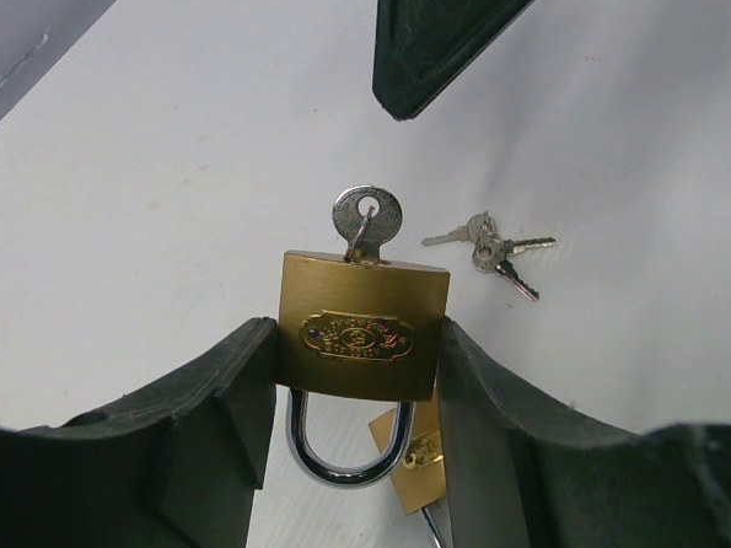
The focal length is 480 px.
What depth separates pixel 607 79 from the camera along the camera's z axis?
0.998 ft

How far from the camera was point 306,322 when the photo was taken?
0.446 feet

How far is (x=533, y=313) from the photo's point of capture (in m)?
0.250

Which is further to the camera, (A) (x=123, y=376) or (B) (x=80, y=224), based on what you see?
(B) (x=80, y=224)

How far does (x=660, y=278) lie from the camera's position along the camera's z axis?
24.1 cm

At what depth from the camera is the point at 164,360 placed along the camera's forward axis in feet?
0.973

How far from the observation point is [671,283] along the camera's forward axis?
0.783ft

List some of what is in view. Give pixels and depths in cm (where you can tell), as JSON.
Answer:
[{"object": "brass padlock", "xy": [364, 326], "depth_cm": 13.4}, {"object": "silver key", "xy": [365, 216]}]

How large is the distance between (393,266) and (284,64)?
31.5cm

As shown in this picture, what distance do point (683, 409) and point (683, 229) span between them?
9.6 centimetres

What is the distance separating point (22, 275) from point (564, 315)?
1.247 feet

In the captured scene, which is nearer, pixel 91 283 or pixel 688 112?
pixel 688 112

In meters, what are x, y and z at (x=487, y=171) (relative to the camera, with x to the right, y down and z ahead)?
(0.075, -0.064, 0.297)

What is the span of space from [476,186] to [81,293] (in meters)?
0.280

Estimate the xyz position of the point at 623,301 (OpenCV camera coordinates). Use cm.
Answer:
(13.1, 1.4, 24.1)

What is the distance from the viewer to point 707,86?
11.14 inches

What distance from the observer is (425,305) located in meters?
0.136

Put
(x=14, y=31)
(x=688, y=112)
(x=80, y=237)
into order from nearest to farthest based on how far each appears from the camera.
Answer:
(x=688, y=112) < (x=80, y=237) < (x=14, y=31)
